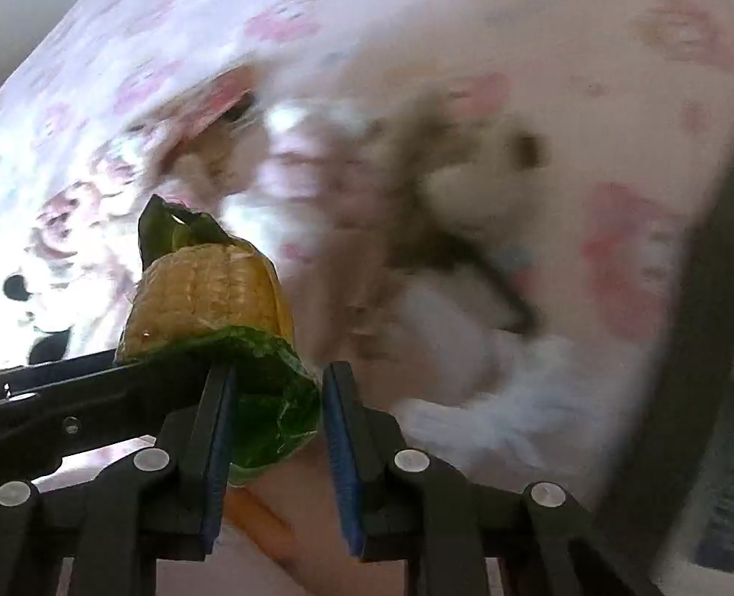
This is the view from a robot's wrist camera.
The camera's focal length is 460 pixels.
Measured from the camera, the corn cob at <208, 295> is 124 millimetres away.
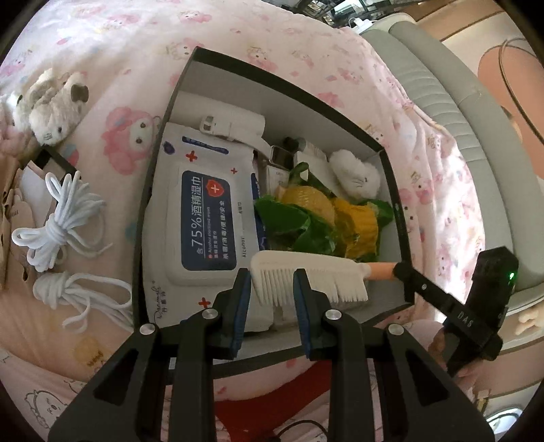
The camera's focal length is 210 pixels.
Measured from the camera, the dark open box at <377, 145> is 274 millimetres away.
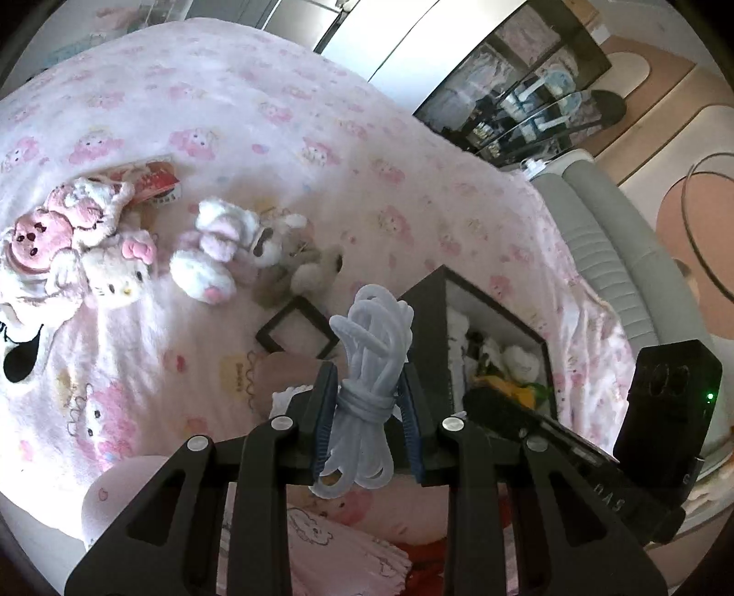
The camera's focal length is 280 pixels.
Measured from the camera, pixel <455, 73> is 1328 millimetres away.
